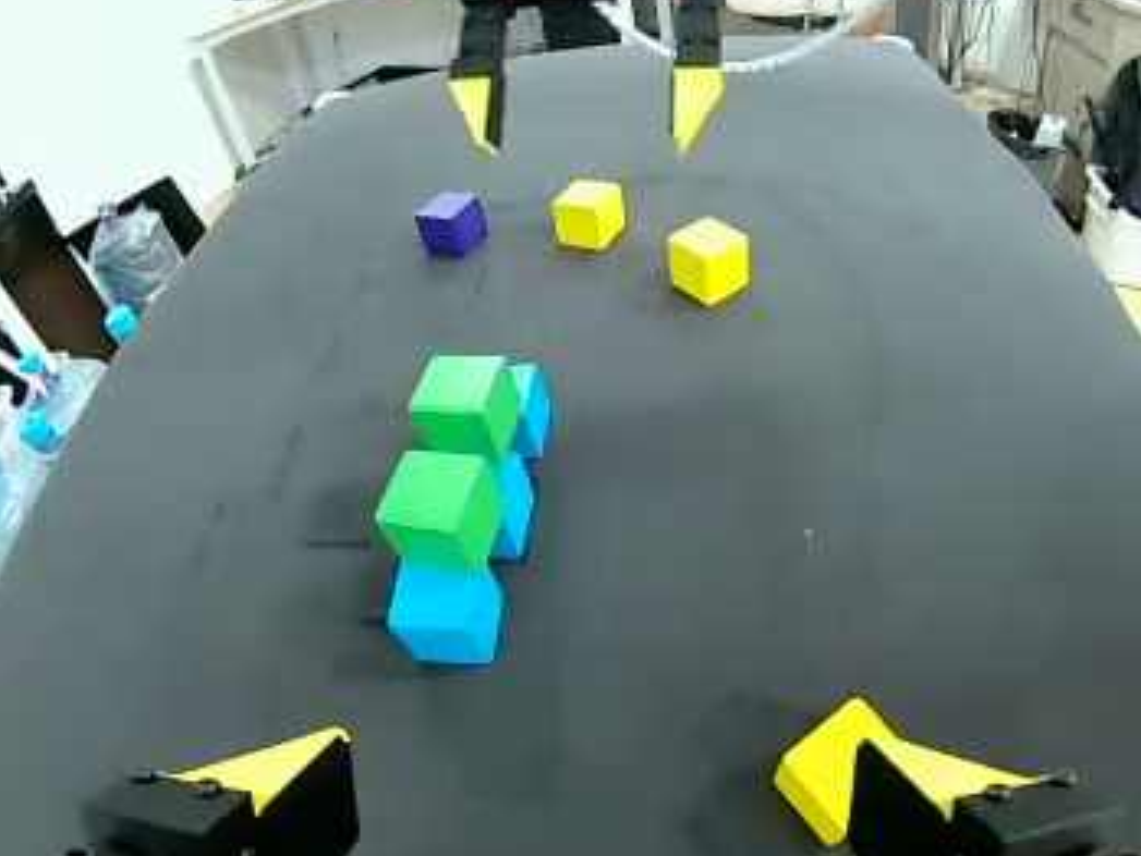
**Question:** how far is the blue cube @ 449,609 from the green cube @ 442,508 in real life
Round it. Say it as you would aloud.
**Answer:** Four centimetres

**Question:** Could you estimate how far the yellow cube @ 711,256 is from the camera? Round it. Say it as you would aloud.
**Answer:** Thirty-two centimetres

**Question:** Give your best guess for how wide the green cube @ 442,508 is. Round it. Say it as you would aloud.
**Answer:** Four centimetres

